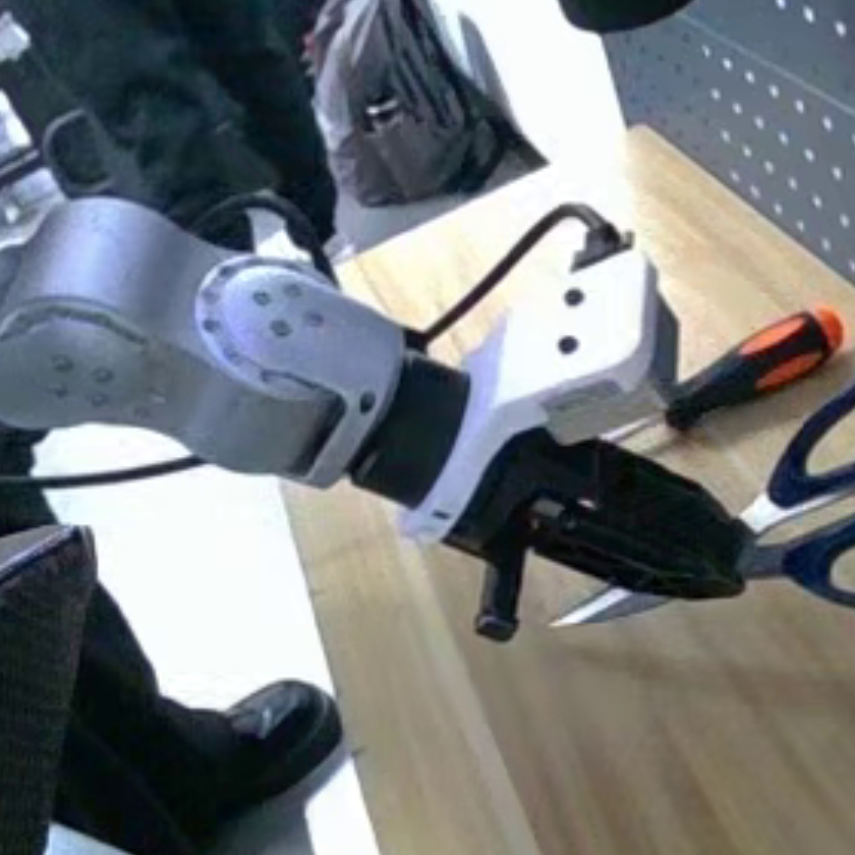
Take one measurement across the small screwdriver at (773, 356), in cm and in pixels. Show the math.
Real size ≈ 8.4 cm
Endpoints: (666, 411), (841, 323)
Size in pixels = √((841 - 666)² + (411 - 323)²) = 196 px
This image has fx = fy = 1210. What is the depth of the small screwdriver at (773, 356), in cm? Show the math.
Distance = focal length × real size / size in pixels = 1210 × 8.4 / 196 = 51.9 cm
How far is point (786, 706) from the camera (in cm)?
40.1
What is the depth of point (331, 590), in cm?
53.1
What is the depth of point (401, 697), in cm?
46.6
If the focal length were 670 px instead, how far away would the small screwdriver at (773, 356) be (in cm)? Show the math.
Distance = focal length × real size / size in pixels = 670 × 8.4 / 196 = 28.7 cm
